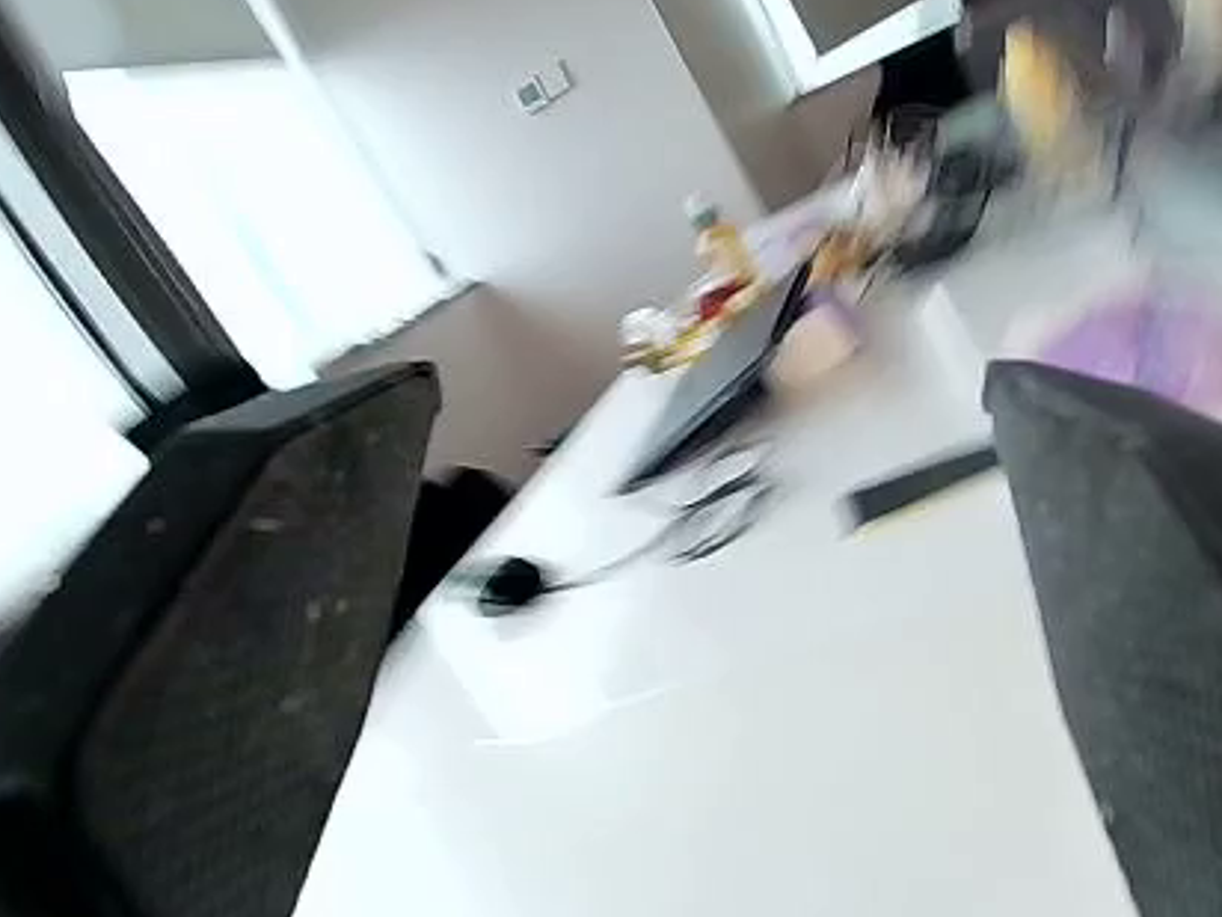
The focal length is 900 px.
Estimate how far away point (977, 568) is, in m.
0.482
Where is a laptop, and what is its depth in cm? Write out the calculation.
Position in the image: (695, 425)
Endpoints: (621, 486), (799, 308)
Size in the image = sqrt((799 - 621)**2 + (486 - 308)**2) = 252 px
True size ~ 25.1 cm
Distance = focal length * true size / size in the image = 900 * 25.1 / 252 = 89.6 cm
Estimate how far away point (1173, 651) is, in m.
0.067
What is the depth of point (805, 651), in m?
0.494
